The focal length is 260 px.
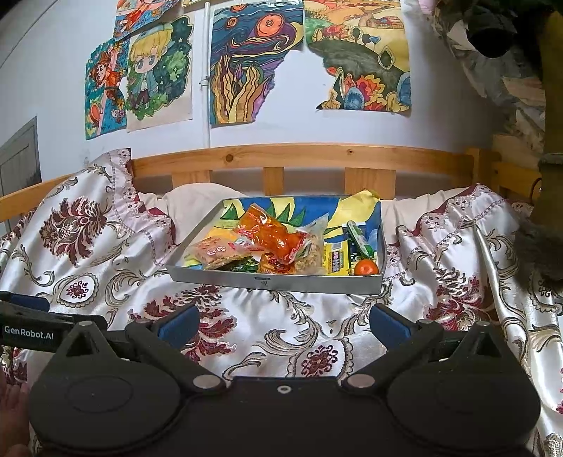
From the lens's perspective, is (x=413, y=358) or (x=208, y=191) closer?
(x=413, y=358)

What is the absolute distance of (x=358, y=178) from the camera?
0.571 meters

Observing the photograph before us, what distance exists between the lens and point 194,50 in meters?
0.571

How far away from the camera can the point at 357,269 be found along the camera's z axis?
34.7 centimetres

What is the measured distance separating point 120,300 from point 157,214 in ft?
0.748

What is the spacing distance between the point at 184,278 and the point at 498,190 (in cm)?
68.8

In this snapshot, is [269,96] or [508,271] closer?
[508,271]

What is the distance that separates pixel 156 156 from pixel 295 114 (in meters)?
0.396

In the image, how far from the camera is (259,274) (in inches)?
14.72

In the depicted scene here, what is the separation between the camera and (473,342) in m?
0.065

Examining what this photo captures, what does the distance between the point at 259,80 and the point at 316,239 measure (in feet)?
1.515

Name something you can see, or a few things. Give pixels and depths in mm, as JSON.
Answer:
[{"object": "small tangerine", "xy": [366, 267], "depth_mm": 341}, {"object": "metal tray", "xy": [274, 281], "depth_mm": 373}, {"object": "orange packet", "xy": [269, 237], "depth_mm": 410}]

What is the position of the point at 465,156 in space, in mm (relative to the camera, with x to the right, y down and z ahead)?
(431, -205, 497)

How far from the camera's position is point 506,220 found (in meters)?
0.300

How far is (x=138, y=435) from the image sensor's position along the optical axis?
3.3 cm

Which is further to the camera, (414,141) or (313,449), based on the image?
(414,141)

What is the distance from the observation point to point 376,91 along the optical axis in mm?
546

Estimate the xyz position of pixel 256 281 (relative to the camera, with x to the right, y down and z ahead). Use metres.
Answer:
(-0.042, 0.057, 0.382)
